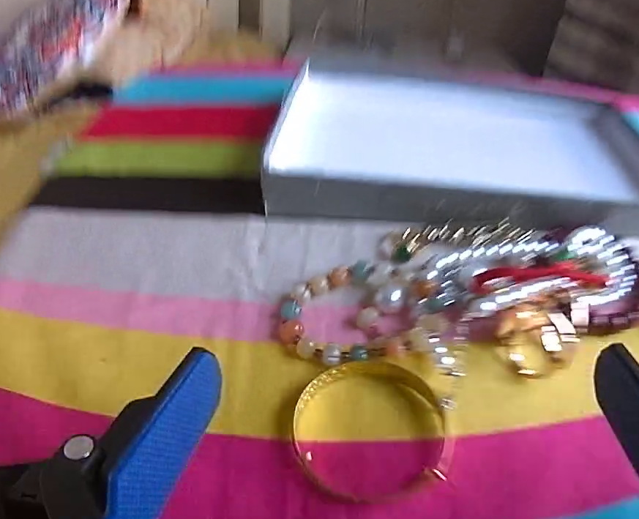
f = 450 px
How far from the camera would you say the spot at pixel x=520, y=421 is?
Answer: 15.5 centimetres.
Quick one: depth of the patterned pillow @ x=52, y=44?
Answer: 58.0 centimetres.
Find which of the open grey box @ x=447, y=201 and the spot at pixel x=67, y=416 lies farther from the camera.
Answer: The open grey box @ x=447, y=201.
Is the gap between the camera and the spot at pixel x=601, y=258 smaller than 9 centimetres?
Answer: Nope.
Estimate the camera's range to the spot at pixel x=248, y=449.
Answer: 15.3 centimetres.
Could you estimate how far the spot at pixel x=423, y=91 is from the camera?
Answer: 34.1 centimetres.
